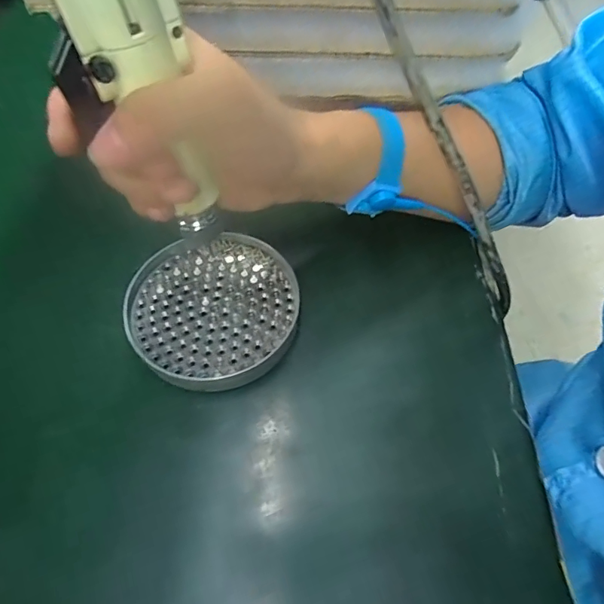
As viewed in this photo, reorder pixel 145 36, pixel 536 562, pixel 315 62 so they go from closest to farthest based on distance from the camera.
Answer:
pixel 145 36 → pixel 536 562 → pixel 315 62

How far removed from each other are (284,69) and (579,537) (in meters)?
0.38

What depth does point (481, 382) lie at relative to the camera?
0.30 meters

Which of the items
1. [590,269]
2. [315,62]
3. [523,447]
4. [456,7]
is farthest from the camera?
[590,269]

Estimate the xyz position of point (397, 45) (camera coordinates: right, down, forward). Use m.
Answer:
(0.043, -0.115, 0.204)

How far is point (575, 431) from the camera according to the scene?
0.34 metres

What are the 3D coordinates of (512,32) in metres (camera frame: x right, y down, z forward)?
(0.148, -0.190, 0.322)

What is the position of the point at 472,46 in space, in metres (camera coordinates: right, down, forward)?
(0.123, -0.185, 0.330)

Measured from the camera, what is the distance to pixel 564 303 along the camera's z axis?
118.1 cm

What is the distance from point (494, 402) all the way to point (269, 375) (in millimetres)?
146

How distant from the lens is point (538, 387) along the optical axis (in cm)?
43.4

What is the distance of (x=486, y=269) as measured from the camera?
1.136 ft

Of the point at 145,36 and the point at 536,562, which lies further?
the point at 536,562

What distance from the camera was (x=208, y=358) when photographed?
295mm

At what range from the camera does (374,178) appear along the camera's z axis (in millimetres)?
285

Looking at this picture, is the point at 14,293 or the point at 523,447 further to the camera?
the point at 14,293

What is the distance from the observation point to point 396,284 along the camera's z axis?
1.138 feet

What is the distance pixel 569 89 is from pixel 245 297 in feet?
0.84

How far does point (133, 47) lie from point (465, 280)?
26.5 cm

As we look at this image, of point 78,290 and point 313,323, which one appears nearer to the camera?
point 313,323

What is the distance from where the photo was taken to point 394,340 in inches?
12.75

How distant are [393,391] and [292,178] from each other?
0.503 feet

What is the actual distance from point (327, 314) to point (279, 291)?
0.131 ft
